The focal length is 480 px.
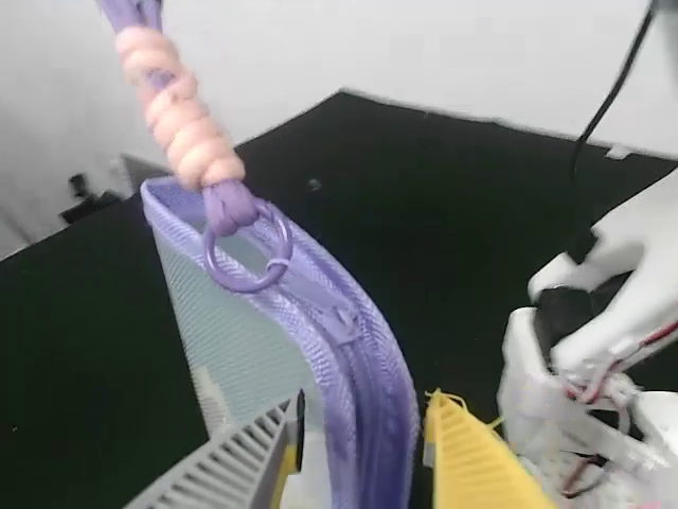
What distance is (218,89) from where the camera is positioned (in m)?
1.245

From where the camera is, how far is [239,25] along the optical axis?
106.1 centimetres

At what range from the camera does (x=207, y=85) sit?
49.87 inches

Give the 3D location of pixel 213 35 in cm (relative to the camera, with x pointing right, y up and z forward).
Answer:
(-26.8, 50.3, 113.5)

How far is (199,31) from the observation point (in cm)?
116.0

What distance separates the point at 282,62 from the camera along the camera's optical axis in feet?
3.404

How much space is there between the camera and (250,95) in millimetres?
1173

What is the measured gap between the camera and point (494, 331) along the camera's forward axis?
1.330 ft

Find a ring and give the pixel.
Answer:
(246,249)

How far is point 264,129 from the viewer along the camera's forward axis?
1214mm

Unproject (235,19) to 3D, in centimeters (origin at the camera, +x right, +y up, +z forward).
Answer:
(-20.1, 50.3, 105.7)
